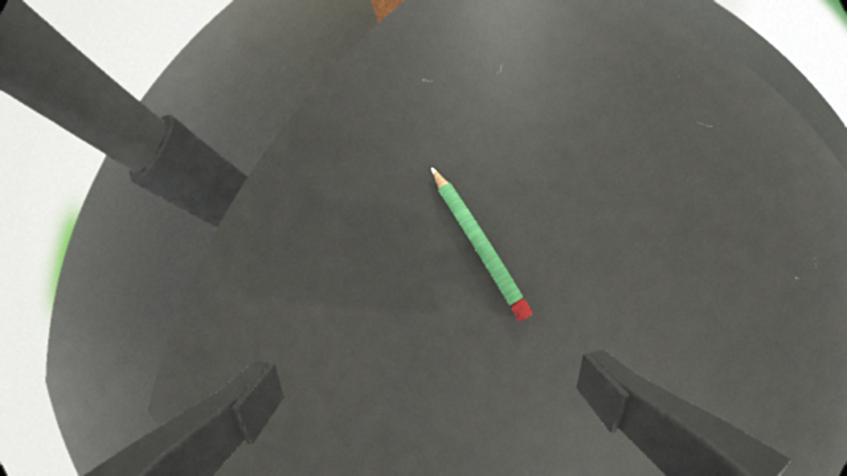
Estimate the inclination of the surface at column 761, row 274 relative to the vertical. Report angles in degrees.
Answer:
about 90°
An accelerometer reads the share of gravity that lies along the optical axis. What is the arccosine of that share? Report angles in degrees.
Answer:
about 20°
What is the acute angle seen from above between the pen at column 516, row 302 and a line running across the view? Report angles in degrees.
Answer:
about 62°
